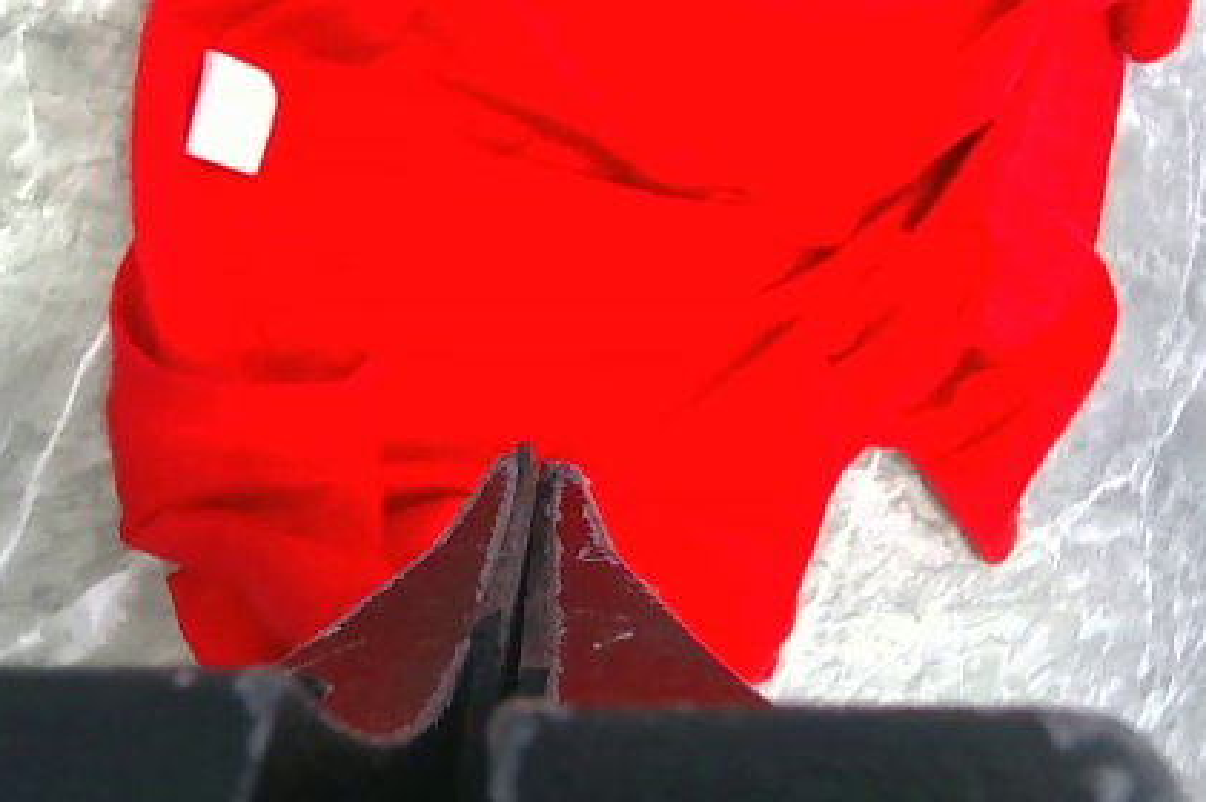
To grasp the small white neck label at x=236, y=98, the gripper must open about 1.9cm.
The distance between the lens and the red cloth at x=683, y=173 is 37.1cm.
